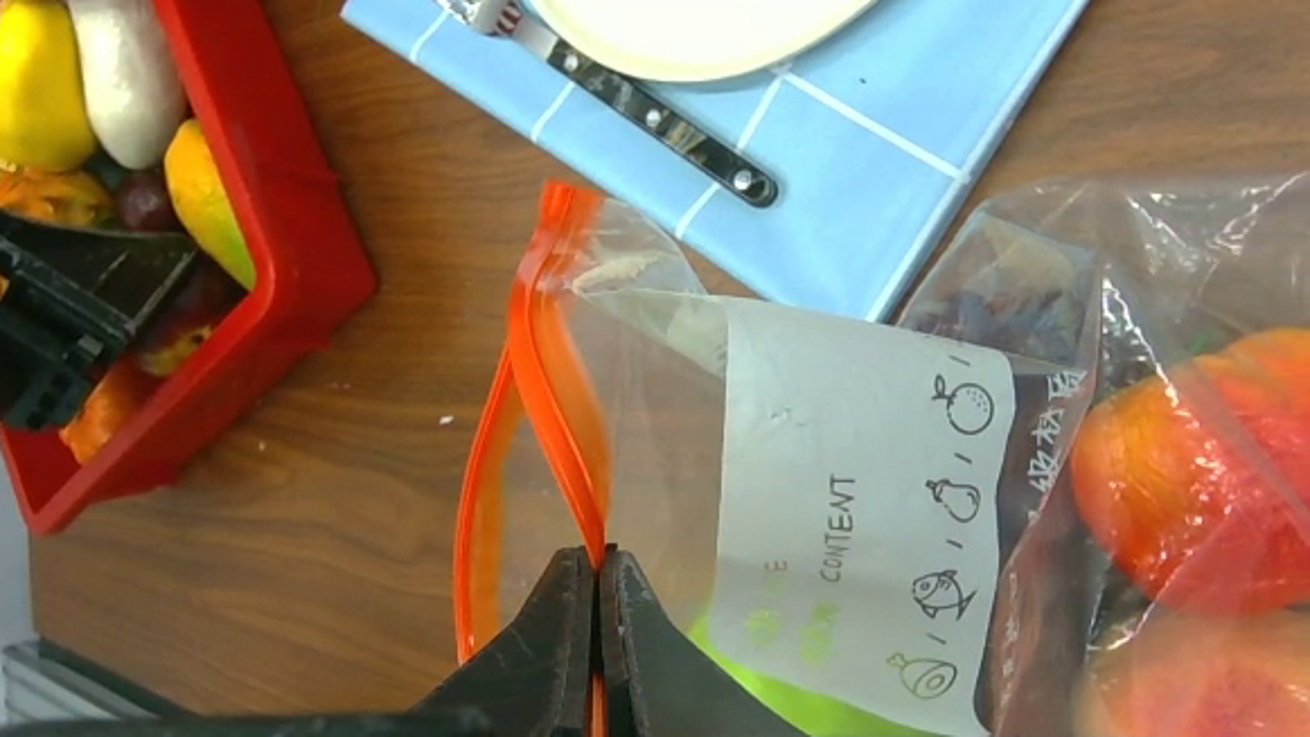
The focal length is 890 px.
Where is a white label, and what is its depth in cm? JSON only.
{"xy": [866, 431], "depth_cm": 18.5}
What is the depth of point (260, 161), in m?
0.403
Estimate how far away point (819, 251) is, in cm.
31.9
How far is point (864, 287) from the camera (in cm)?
31.0
